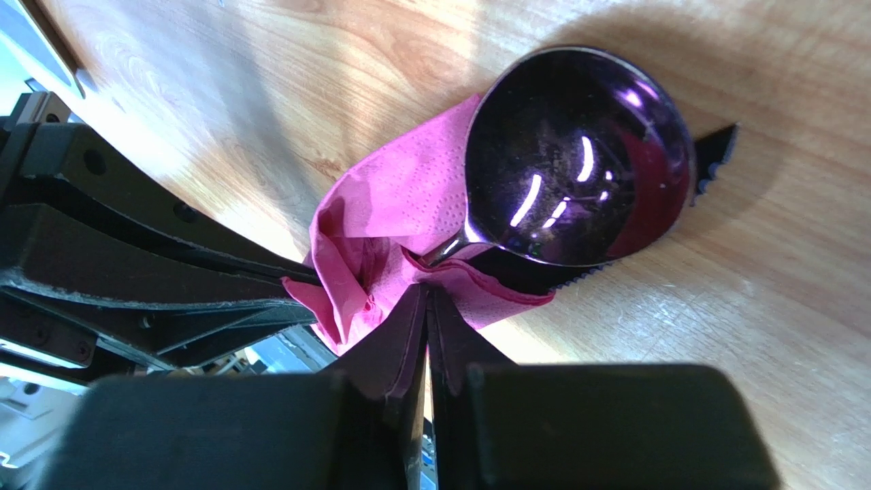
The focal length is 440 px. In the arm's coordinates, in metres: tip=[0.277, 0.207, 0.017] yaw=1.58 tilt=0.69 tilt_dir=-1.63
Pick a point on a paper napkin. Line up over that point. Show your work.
Paper napkin: pixel (404, 209)
Where the gripper would land: (443, 278)
Error right in the picture ≈ -0.006 m
Error up in the picture ≈ 0.038 m
Picture right, in the arm's axes = (cos(yaw), sin(yaw)) = (cos(1.58), sin(1.58)) = (-0.009, 1.000)
Picture up, in the arm's axes = (-sin(yaw), cos(yaw)) = (-1.000, -0.009)
Move = error right × picture right + error up × picture up = -0.006 × (-0.009, 1.000) + 0.038 × (-1.000, -0.009) = (-0.038, -0.006) m
New position = tip + move = (0.277, 0.207) + (-0.038, -0.006) = (0.239, 0.201) m
Length of the move = √((-0.038)² + (-0.006)²) = 0.038 m
Lined up already (within 0.02 m)? 0.038 ≥ 0.02, so no
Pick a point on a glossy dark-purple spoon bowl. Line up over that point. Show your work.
Glossy dark-purple spoon bowl: pixel (578, 154)
Where the gripper would land: (443, 278)
Error right in the picture ≈ 0.039 m
Error up in the picture ≈ 0.078 m
Picture right, in the arm's axes = (cos(yaw), sin(yaw)) = (cos(1.58), sin(1.58)) = (-0.009, 1.000)
Picture up, in the arm's axes = (-sin(yaw), cos(yaw)) = (-1.000, -0.009)
Move = error right × picture right + error up × picture up = 0.039 × (-0.009, 1.000) + 0.078 × (-1.000, -0.009) = (-0.078, 0.038) m
New position = tip + move = (0.277, 0.207) + (-0.078, 0.038) = (0.199, 0.245) m
Length of the move = √((-0.078)² + 0.038²) = 0.087 m
Lined up already (within 0.02 m)? 0.087 ≥ 0.02, so no
